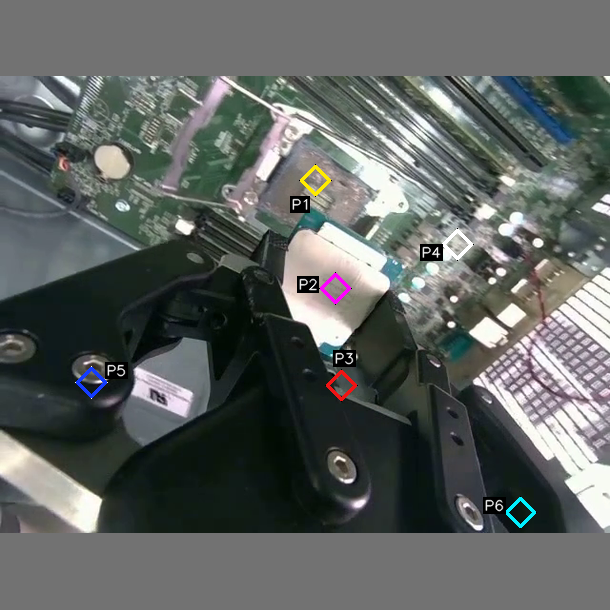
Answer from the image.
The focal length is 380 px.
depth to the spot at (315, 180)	9.2in.
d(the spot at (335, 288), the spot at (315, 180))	4.3in.
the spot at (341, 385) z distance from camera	11.0in.
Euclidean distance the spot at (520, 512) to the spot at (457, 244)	7.9in.
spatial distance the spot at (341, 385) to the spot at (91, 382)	9.1in.
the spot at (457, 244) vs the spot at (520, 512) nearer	The spot at (520, 512).
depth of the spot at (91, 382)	2.4in.
